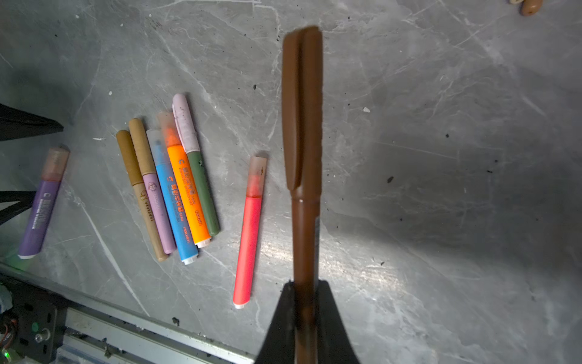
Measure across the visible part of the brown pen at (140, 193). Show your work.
Actual size ≈ 13.7 cm
Edge pixels: (121, 130), (161, 261)
Size in the image = sqrt((161 - 121)^2 + (261 - 130)^2) = 137 px
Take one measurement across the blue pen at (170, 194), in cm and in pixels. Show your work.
Actual size ≈ 13.2 cm
Edge pixels: (151, 129), (191, 262)
Size in the image = sqrt((191 - 151)^2 + (262 - 129)^2) = 139 px
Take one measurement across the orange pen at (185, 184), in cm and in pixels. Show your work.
Actual size ≈ 13.4 cm
Edge pixels: (164, 111), (204, 246)
Size in the image = sqrt((204 - 164)^2 + (246 - 111)^2) = 141 px
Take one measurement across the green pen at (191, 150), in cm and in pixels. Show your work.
Actual size ≈ 13.7 cm
Edge pixels: (176, 94), (215, 234)
Size in the image = sqrt((215 - 176)^2 + (234 - 94)^2) = 145 px
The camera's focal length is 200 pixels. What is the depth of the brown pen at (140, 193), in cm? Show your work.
Distance from the camera = focal length * actual size / size in the image = 200 * 13.7 / 137 = 20.0 cm
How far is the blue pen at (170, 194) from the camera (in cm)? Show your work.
Distance from the camera = focal length * actual size / size in the image = 200 * 13.2 / 139 = 19.0 cm
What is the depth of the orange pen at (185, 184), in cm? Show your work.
Distance from the camera = focal length * actual size / size in the image = 200 * 13.4 / 141 = 19.0 cm
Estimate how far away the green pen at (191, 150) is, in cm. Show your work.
Distance from the camera = focal length * actual size / size in the image = 200 * 13.7 / 145 = 18.9 cm
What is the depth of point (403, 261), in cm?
17.3
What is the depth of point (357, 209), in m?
0.181
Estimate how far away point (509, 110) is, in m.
0.159
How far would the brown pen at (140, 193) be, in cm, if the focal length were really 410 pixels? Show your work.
Distance from the camera = focal length * actual size / size in the image = 410 * 13.7 / 137 = 41.0 cm
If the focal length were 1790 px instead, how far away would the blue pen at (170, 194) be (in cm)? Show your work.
Distance from the camera = focal length * actual size / size in the image = 1790 * 13.2 / 139 = 170.0 cm
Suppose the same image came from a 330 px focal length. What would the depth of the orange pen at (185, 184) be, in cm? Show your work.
Distance from the camera = focal length * actual size / size in the image = 330 * 13.4 / 141 = 31.4 cm
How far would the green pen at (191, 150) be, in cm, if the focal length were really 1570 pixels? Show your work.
Distance from the camera = focal length * actual size / size in the image = 1570 * 13.7 / 145 = 148.3 cm
